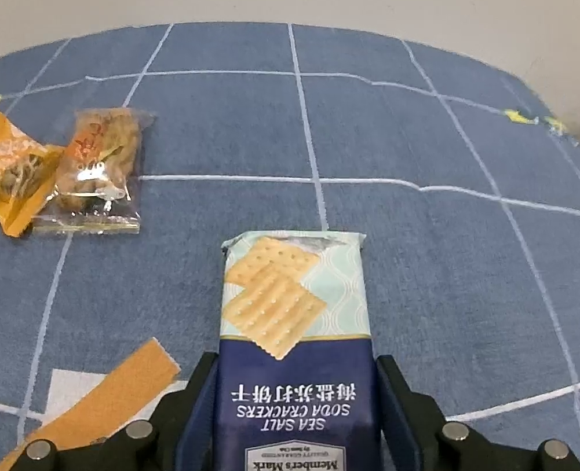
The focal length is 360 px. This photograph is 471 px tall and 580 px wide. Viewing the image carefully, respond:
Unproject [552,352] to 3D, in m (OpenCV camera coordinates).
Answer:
(0.132, 0.055, 0.135)

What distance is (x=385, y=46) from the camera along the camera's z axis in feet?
1.072

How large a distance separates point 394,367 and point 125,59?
1.033 feet

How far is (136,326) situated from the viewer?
12.7 centimetres

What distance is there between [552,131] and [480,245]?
0.227 m

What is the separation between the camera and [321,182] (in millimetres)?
186

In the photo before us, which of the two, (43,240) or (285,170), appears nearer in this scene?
(43,240)

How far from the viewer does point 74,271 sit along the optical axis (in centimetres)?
13.9

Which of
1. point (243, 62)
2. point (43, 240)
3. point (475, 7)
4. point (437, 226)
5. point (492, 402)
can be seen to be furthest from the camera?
point (475, 7)

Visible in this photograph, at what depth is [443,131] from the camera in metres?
0.238

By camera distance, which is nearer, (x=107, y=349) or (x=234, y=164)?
(x=107, y=349)

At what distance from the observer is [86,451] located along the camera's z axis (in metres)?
0.064

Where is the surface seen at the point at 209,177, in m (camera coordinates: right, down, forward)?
(-0.042, -0.031, 0.181)

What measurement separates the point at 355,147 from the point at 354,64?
0.128 m

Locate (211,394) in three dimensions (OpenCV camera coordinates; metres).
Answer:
(-0.023, 0.046, 0.095)

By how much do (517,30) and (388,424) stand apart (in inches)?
18.22

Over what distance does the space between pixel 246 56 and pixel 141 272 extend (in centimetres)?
21.7

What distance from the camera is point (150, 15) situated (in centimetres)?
31.2

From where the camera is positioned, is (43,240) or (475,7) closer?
(43,240)

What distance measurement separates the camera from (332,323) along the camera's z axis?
116 millimetres

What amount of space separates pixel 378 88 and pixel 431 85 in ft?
0.211

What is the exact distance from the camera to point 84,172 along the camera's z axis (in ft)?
0.497

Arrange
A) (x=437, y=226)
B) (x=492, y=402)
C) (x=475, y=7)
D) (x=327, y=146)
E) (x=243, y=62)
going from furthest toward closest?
(x=475, y=7)
(x=243, y=62)
(x=327, y=146)
(x=437, y=226)
(x=492, y=402)
